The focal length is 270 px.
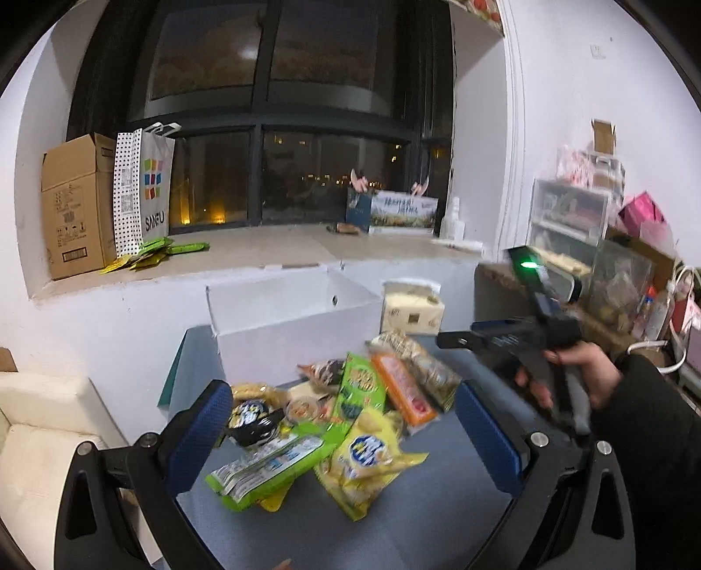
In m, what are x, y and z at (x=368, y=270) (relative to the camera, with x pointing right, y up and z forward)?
(0.055, 0.083, 0.664)

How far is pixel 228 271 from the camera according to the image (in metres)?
0.55

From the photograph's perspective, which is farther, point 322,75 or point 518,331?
point 322,75

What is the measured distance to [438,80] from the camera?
0.89 metres

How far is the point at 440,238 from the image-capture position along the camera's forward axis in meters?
0.98

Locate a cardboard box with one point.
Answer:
(77, 206)

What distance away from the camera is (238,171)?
0.93 m

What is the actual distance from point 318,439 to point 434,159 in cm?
121.6

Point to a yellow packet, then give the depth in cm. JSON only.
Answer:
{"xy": [368, 456], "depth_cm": 24.7}

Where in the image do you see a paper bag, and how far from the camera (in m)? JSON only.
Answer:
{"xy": [151, 193], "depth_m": 0.683}

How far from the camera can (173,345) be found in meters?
0.56

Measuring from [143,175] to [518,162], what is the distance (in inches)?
47.07

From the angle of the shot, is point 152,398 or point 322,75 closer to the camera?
point 152,398

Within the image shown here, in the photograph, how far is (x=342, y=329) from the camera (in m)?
0.44

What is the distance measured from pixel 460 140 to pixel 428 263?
0.57 metres

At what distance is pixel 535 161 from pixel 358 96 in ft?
2.59

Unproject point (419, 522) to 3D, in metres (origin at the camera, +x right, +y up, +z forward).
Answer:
(0.082, -0.245, 0.219)

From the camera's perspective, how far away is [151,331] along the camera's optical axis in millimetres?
521

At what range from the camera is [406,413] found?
338 millimetres

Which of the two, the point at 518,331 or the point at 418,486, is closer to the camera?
the point at 518,331
